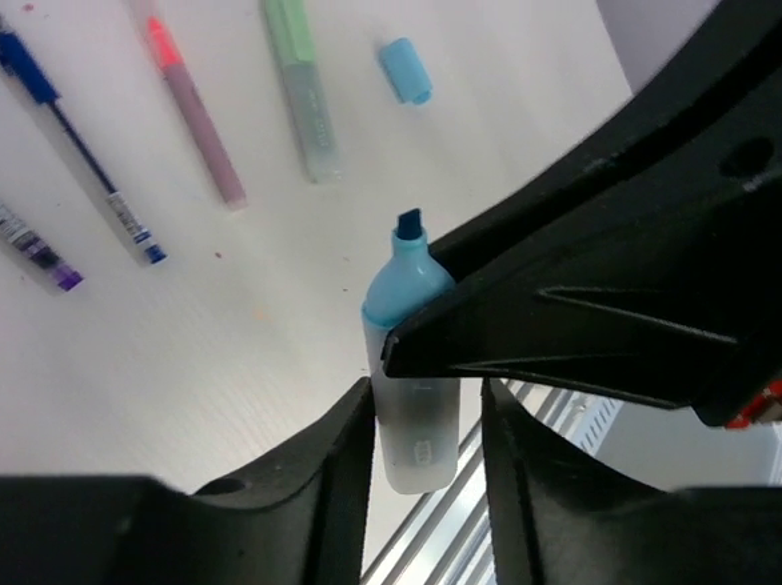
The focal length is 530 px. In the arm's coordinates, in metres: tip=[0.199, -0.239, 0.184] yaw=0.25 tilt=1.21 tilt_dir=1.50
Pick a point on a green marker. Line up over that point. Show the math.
Green marker: at (284, 27)
Spot straight below the gripper: (424, 386)
Error right in the picture ≈ 0.011 m (measured in the arm's xy plane; from this camera angle, the point appears left of the landing spot)
Error up in the picture ≈ 0.230 m
Picture right, in the arm's axes = (cos(yaw), sin(yaw)) = (cos(0.25), sin(0.25)) = (0.969, 0.247)
Picture up, in the arm's axes = (-sin(yaw), cos(yaw)) = (-0.247, 0.969)
Move = error right × picture right + error up × picture up = 0.011 × (0.969, 0.247) + 0.230 × (-0.247, 0.969) = (-0.046, 0.226) m
New position = tip + move = (0.199, -0.239) + (-0.046, 0.226) = (0.153, -0.013) m
Distance to move = √((-0.046)² + 0.226²) = 0.231 m
Lined up before moving (within 0.02 m)? 0.231 ≥ 0.02, so no
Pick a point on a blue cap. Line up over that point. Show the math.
Blue cap: at (403, 67)
Spot straight below the gripper: (424, 386)
Error right in the picture ≈ 0.098 m (measured in the arm's xy plane; from this camera angle, the point appears left of the landing spot)
Error up in the picture ≈ 0.244 m
Picture right, in the arm's axes = (cos(yaw), sin(yaw)) = (cos(0.25), sin(0.25)) = (0.969, 0.247)
Picture up, in the arm's axes = (-sin(yaw), cos(yaw)) = (-0.247, 0.969)
Move = error right × picture right + error up × picture up = 0.098 × (0.969, 0.247) + 0.244 × (-0.247, 0.969) = (0.035, 0.261) m
New position = tip + move = (0.199, -0.239) + (0.035, 0.261) = (0.234, 0.022) m
Distance to move = √(0.035² + 0.261²) = 0.263 m
Lined up before moving (within 0.02 m)? 0.263 ≥ 0.02, so no
